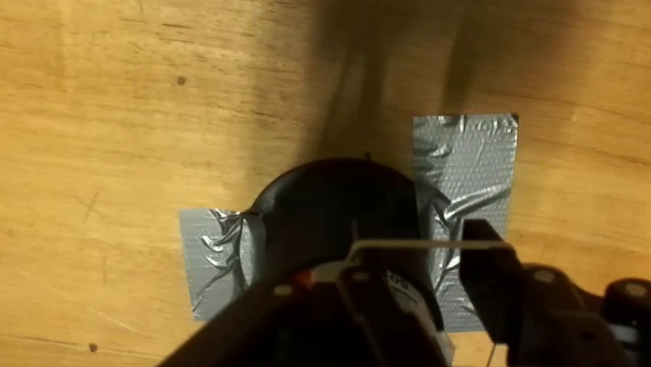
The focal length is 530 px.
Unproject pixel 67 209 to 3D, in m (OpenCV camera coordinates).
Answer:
(-0.131, 0.013, 0.272)

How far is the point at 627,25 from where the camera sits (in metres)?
0.229

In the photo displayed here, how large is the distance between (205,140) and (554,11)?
16.7cm

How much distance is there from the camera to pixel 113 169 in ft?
0.859

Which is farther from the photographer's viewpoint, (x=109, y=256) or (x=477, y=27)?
(x=109, y=256)

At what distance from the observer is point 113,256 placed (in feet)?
0.929

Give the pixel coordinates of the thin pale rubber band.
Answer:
(425, 245)

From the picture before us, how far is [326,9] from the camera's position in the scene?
0.229 m

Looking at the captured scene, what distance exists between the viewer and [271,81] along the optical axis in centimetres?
24.2

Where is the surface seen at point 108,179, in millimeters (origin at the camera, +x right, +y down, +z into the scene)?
(-107, -2, 264)

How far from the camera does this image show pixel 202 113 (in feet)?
0.817

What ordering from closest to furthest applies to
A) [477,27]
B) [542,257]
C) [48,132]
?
[477,27] → [48,132] → [542,257]

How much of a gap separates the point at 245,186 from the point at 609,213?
0.183 m

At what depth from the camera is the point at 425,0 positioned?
0.743 ft

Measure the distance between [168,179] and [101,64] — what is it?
0.202 feet

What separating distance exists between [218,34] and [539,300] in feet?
0.584

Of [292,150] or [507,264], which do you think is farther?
[292,150]

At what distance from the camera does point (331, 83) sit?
0.242m
